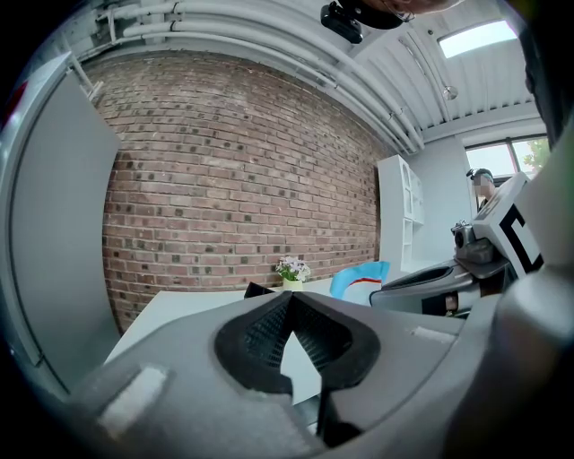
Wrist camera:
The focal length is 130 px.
[request] How big is the depth gap between the spot at pixel [362, 151] and the spot at pixel [224, 116] (m)? Number only.
[reply] 0.594
[request] How much distance lies between the spot at pixel [318, 133] and the spot at pixel [224, 116], point to point (m)? Number only.
[reply] 0.711
[request] Is the spot at pixel [318, 133] more in the foreground than the spot at pixel [172, 287]? (Y/N)
[reply] N
